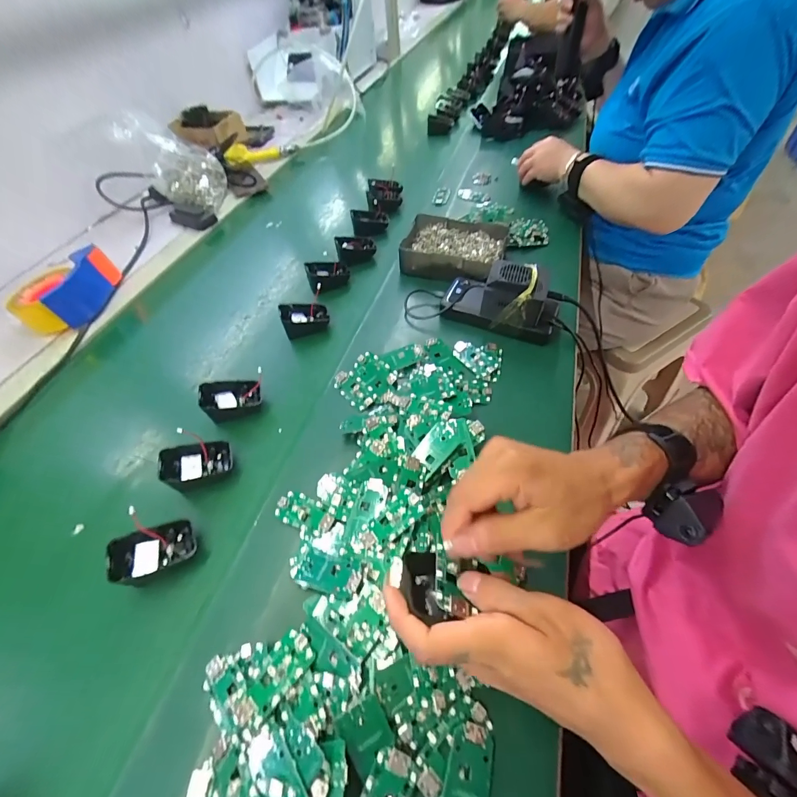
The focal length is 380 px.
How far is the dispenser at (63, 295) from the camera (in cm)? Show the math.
Endpoints: (23, 324), (115, 265)
Real span ≈ 17.5 cm
Apparent span = √((115 − 23)² + (324 − 265)²) = 109 px
Depth = focal length × real span / apparent span = 380 × 17.5 / 109 = 61.0 cm
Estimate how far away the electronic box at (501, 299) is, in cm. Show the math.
Endpoints: (451, 284), (556, 314)
Real span ≈ 14.8 cm
Apparent span = √((556 − 451)² + (314 − 284)²) = 109 px
Depth = focal length × real span / apparent span = 380 × 14.8 / 109 = 51.6 cm
